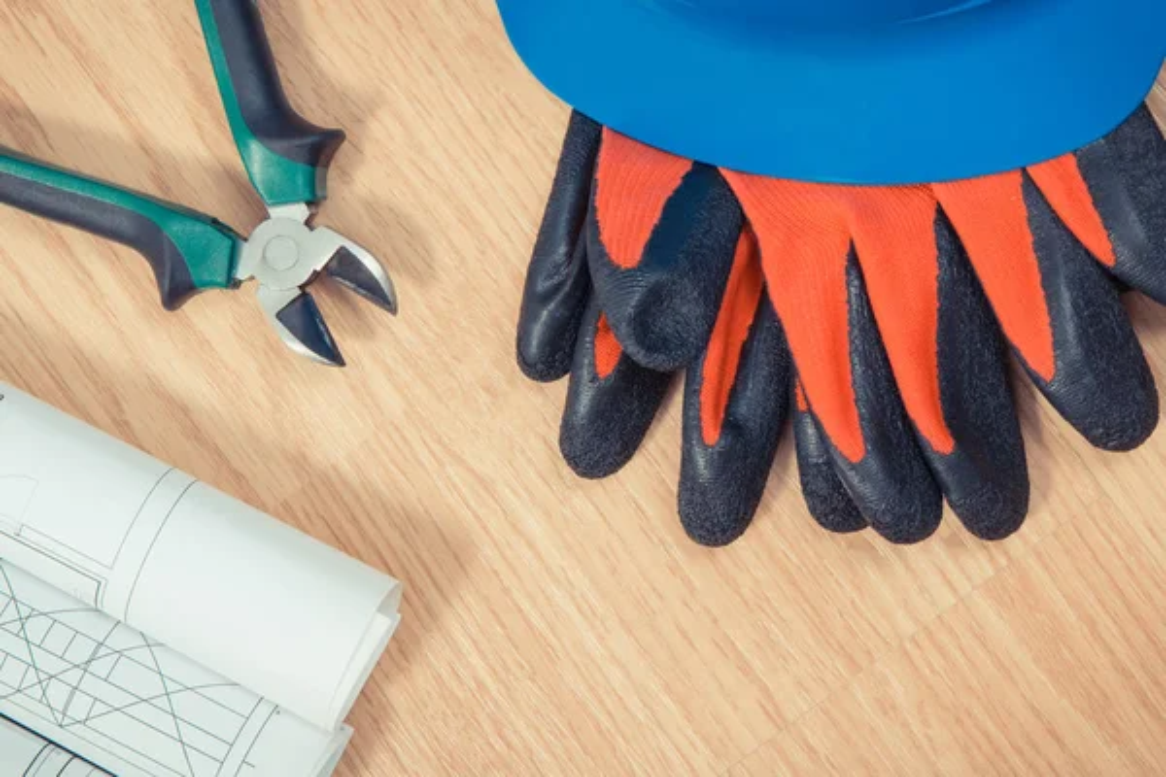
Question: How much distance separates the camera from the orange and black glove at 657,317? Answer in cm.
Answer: 60.5

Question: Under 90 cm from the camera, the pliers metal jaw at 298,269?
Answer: yes

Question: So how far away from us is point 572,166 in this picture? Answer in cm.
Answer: 63.1

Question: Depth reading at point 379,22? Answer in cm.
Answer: 66.0

